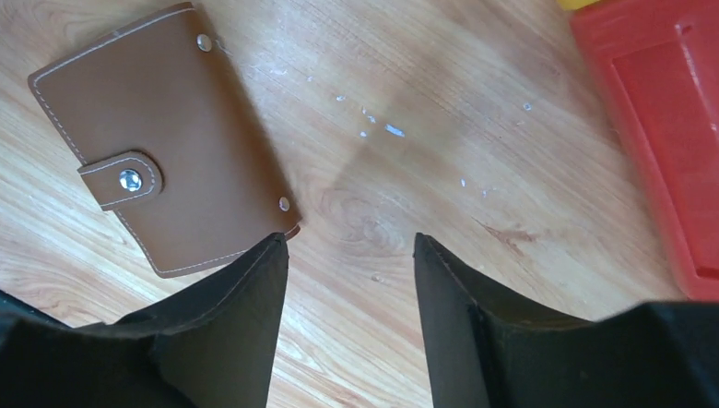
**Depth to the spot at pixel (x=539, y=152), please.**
0.167 metres

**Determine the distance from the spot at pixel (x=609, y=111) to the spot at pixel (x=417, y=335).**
0.141 metres

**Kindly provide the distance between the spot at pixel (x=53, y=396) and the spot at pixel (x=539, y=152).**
0.172 metres

